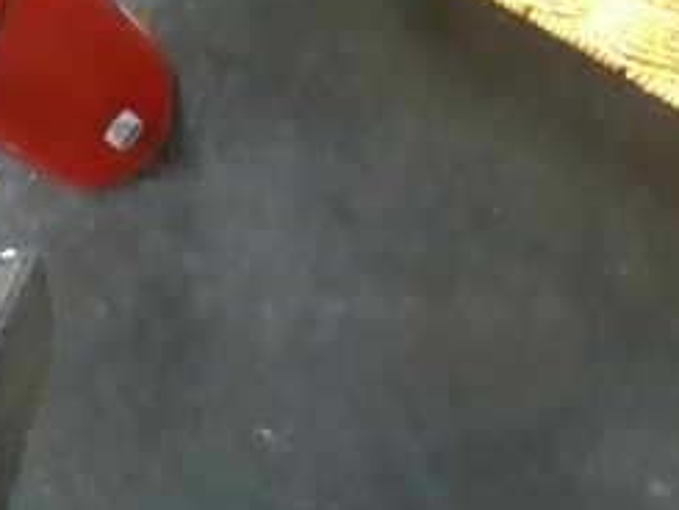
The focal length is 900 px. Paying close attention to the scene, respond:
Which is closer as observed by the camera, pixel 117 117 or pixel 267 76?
pixel 117 117

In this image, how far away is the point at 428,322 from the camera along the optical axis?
0.829 feet

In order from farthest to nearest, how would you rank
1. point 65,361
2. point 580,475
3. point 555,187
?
point 65,361 → point 555,187 → point 580,475

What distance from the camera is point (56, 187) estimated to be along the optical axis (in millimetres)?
291

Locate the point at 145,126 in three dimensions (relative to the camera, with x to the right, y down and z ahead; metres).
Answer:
(-0.059, -0.038, 0.274)

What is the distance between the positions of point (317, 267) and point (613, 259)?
0.082 meters

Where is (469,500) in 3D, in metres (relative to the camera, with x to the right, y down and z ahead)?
(0.035, 0.066, 0.238)

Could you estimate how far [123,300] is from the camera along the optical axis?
276mm

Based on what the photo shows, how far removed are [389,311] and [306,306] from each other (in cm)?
2.5

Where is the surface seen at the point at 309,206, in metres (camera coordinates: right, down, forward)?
(-0.009, -0.014, 0.269)

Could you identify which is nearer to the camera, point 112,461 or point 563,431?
point 563,431

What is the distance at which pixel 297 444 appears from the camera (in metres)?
0.252

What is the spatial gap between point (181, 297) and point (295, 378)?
0.044 m

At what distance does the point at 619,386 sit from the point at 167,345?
0.130 meters

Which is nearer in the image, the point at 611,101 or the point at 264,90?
the point at 611,101

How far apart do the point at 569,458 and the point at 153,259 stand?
0.135m

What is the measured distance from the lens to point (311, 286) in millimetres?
263

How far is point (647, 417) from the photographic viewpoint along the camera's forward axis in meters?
0.233

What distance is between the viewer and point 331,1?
0.284m

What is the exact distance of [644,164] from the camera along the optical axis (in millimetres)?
250

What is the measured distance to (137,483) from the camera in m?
0.261

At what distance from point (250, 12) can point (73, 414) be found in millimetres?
137

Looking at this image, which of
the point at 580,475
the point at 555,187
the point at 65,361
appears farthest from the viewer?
the point at 65,361
